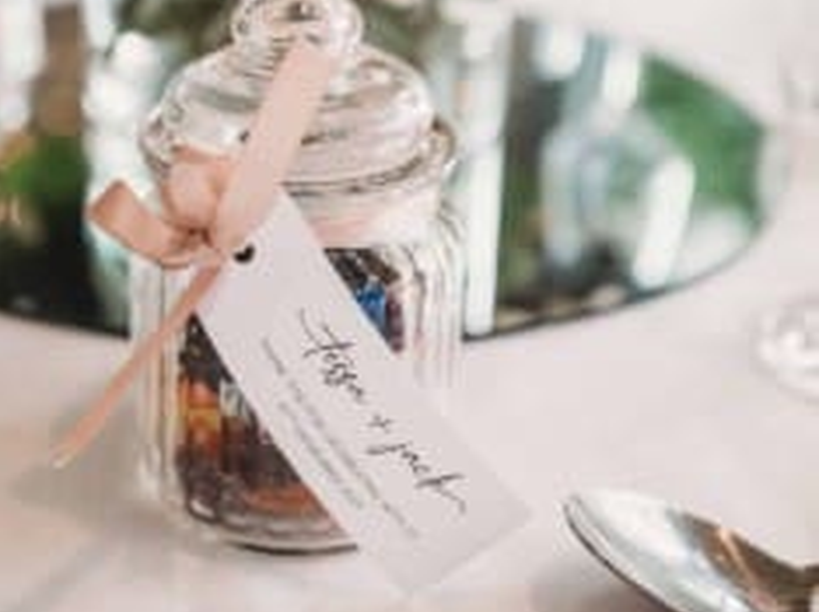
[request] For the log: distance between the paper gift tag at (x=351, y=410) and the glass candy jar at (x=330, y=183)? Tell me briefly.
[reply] ~1.8 inches
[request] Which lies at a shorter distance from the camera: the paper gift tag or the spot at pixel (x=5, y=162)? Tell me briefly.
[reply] The paper gift tag sits closer.
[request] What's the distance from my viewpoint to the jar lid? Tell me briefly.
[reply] That's 22.3 inches.
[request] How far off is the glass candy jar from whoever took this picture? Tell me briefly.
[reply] About 22.3 inches.
